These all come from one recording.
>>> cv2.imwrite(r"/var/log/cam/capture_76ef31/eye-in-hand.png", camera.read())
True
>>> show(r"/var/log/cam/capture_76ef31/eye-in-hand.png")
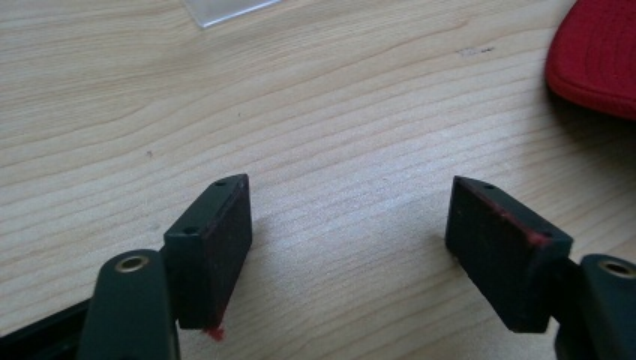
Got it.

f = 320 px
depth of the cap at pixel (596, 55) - 0.140 metres
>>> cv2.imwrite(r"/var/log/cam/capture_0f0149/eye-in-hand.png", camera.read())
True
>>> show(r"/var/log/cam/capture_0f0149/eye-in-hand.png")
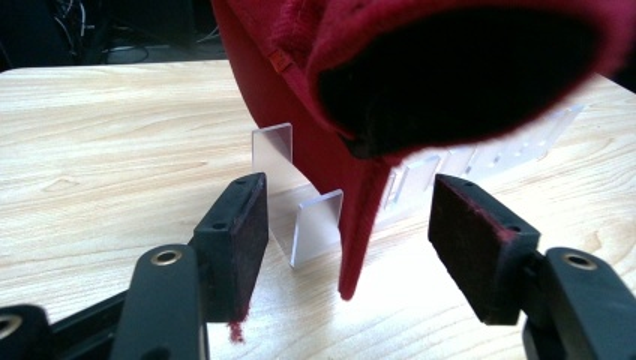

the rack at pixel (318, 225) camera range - 0.192 metres
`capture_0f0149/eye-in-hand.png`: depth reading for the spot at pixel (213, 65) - 0.380 metres
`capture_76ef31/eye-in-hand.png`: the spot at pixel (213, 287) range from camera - 0.065 metres
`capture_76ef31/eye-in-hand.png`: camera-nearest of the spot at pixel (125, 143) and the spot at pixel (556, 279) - The spot at pixel (556, 279)
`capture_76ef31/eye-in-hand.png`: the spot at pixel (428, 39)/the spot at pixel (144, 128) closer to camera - The spot at pixel (144, 128)
